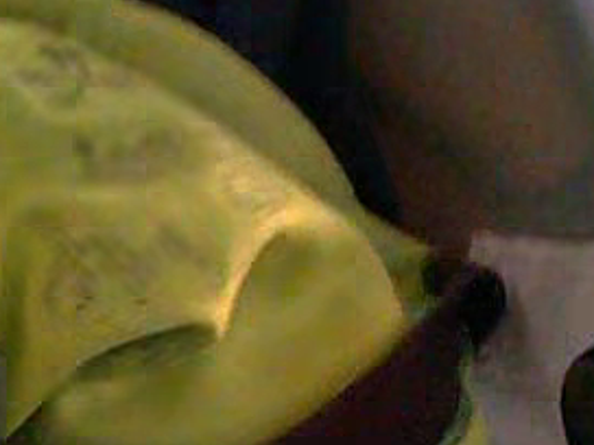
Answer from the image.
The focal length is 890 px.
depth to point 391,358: 157 mm.
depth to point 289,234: 145 mm.
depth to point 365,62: 238 mm.
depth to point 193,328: 125 mm.
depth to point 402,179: 238 mm.
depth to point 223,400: 141 mm.
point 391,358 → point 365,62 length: 105 mm.
